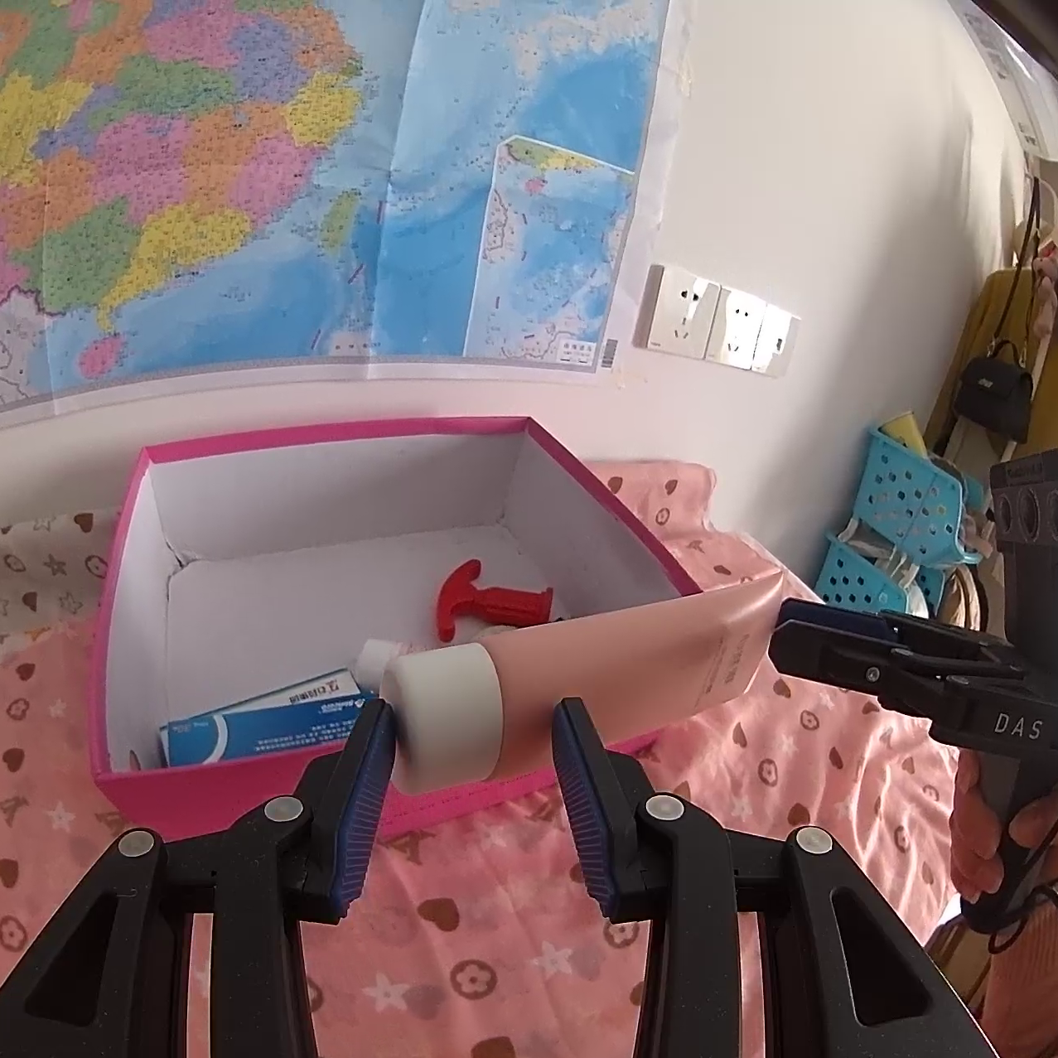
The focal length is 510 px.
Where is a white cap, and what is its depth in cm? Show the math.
Position in the image: (443, 695)
Opposite edges: (399, 724), (502, 710)
Size in pixels = sqrt((502 - 399)^2 + (724 - 710)^2) = 104 px
Actual size ≈ 2.4 cm
Depth = focal length * actual size / size in pixels = 510 * 2.4 / 104 = 11.8 cm
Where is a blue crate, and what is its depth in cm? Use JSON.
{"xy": [909, 501], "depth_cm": 62.5}
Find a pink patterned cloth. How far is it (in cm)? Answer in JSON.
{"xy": [475, 957], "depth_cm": 19.2}
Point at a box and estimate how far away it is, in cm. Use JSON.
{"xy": [264, 553], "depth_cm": 37.6}
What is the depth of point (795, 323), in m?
0.473
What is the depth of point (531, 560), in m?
0.419
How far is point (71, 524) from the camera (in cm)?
29.6
